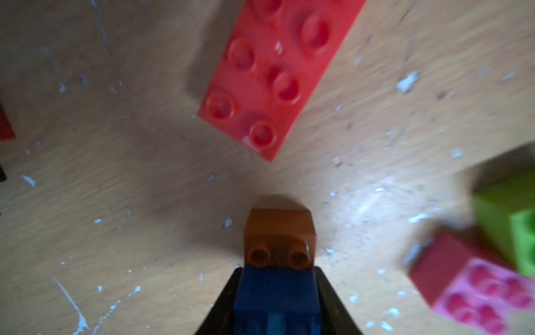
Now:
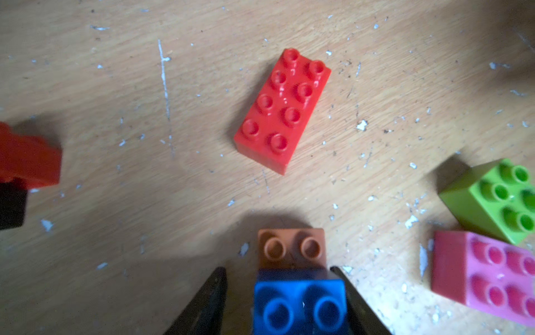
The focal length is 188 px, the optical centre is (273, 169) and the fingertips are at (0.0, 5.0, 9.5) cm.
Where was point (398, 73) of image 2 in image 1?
out of view
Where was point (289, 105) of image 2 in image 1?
[285, 62]
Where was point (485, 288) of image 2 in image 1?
[460, 308]
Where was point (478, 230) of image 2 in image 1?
[492, 247]
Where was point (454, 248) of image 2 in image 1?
[451, 261]
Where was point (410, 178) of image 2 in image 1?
[444, 170]
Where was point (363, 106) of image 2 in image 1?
[424, 42]
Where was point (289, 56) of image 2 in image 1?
out of view
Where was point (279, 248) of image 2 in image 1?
[264, 256]
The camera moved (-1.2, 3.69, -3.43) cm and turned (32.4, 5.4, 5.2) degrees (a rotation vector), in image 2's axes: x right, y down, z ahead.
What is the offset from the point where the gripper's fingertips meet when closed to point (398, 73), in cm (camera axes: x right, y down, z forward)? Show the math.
In image 1: out of view, so can't triangulate
Estimated depth: about 13.3 cm
Right of the camera: about 8.9 cm
Down from the camera: about -6.4 cm
From the fingertips = (right, down, depth) - fingertips = (8.9, -6.4, 13.3) - (0.0, 5.0, 9.5) = (8.9, -11.4, 3.8) cm
Between the fingers? no
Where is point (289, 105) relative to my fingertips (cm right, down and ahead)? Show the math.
In image 1: (285, 62)
Lens distortion: small
Corrected for the turn = (285, 62) rotated by (-32.4, -5.4, -5.2) degrees = (262, 178)
Parallax in y = 178 - 105 = 73 px
Pixels from centre = 178 - 169 = 9 px
Depth = (focal length * move down - pixels from centre * move ahead) / parallax = (188 * 3.69 - 9 * (-3.43)) / 73 = (693.72 - (-30.87)) / 73 = 724.59 / 73 = 9.9 cm
Right of the camera: about 0.9 cm
Down from the camera: about -3.2 cm
From the fingertips = (right, down, depth) - fingertips = (0.9, -3.2, 9.9) - (0.0, 5.0, 9.5) = (0.9, -8.2, 0.4) cm
Between the fingers? no
